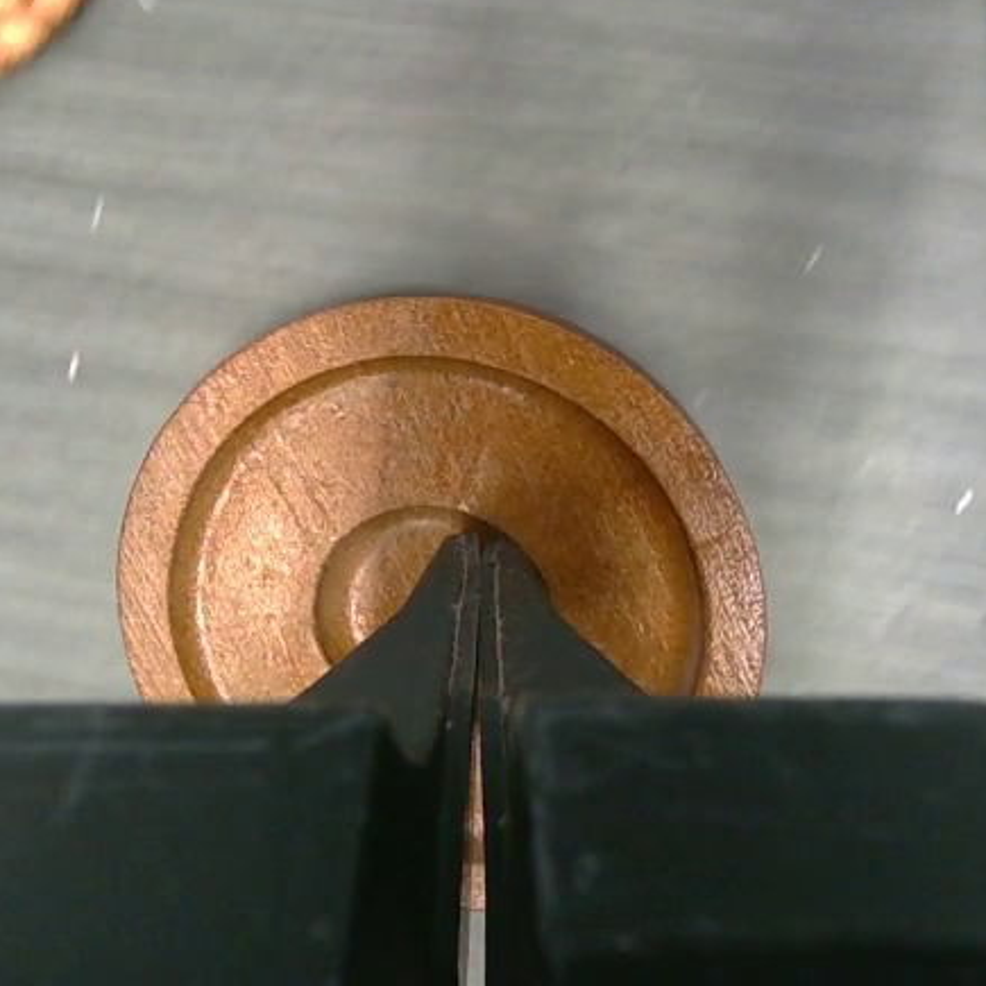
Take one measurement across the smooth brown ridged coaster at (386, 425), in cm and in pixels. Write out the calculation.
Actual span ≈ 9.7 cm
Opposite edges: (129, 502), (734, 494)
Apparent span = √((734 - 129)² + (502 - 494)²) = 605 px
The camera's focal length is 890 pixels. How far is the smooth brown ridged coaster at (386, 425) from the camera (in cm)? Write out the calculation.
Distance from the camera = focal length · actual span / apparent span = 890 · 9.7 / 605 = 14.3 cm
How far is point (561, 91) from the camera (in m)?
0.136
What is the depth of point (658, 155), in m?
0.136
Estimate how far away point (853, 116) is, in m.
0.131
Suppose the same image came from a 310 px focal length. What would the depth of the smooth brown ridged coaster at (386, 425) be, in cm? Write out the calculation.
Distance from the camera = focal length · actual span / apparent span = 310 · 9.7 / 605 = 5.0 cm
